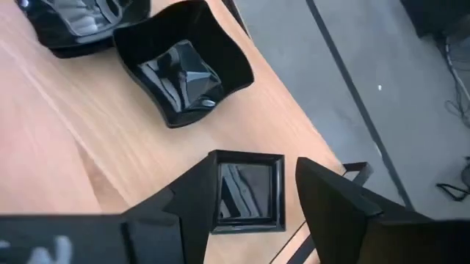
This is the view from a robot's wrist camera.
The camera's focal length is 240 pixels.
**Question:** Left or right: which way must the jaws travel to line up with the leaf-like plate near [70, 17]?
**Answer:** Left for the leaf-like plate near [70, 17].

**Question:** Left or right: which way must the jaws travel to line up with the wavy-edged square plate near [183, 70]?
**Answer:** Left for the wavy-edged square plate near [183, 70].

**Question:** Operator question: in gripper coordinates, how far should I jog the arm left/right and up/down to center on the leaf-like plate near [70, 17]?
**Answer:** To center the leaf-like plate near [70, 17] on the tool axis, the gripper moves 13.0 cm left and 7.2 cm up.

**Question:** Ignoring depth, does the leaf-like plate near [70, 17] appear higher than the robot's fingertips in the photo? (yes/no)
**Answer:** Yes.

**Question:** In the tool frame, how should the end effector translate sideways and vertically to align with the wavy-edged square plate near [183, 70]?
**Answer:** It's 5.5 cm left and 3.2 cm up in the gripper's frame.

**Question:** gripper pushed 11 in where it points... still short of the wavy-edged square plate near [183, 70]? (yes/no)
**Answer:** No.

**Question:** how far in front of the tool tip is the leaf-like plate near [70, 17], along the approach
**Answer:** The leaf-like plate near [70, 17] is 9.3 cm ahead.

